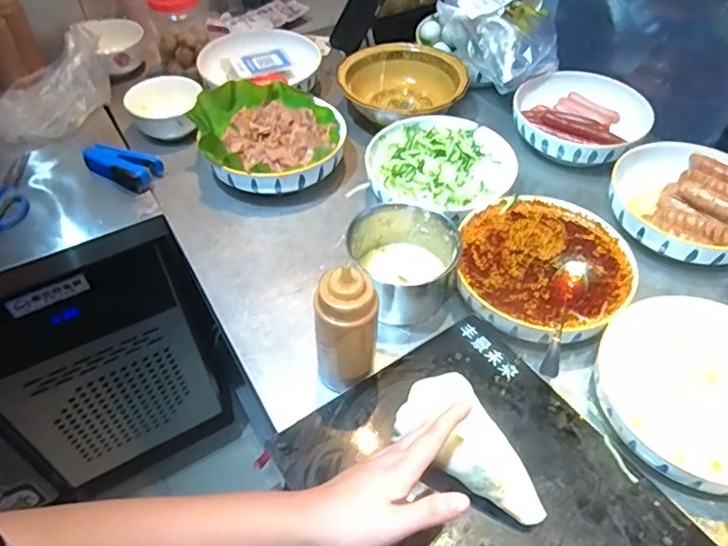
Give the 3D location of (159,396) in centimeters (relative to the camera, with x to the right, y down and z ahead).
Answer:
(-41.5, 25.0, 116.7)

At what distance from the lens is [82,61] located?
98.2 centimetres

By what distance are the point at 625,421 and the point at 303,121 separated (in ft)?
2.18

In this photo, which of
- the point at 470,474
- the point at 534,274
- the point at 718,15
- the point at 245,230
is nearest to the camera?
the point at 470,474

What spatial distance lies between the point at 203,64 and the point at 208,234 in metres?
0.42

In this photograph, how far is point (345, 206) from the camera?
0.89 m

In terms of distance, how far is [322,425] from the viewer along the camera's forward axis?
0.61 m

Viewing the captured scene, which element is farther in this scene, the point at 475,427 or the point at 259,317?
the point at 259,317

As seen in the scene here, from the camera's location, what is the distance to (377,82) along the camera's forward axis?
3.514 ft

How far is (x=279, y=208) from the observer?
89.6 centimetres

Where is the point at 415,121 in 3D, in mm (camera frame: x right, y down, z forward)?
(85, -250, 939)

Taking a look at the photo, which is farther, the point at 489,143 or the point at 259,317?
the point at 489,143

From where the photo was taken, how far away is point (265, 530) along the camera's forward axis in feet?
1.32

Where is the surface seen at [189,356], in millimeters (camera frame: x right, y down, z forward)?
(-344, 164, 1134)

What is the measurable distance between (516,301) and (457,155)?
318 mm

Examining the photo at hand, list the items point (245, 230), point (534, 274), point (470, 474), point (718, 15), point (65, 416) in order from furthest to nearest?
point (718, 15) → point (65, 416) → point (245, 230) → point (534, 274) → point (470, 474)

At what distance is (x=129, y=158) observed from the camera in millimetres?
905

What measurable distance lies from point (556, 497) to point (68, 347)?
30.96 inches

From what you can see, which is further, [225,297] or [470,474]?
[225,297]

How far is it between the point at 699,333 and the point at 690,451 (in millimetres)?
157

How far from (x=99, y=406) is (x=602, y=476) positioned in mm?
908

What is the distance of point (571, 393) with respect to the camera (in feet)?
2.20

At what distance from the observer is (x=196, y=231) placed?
0.84m
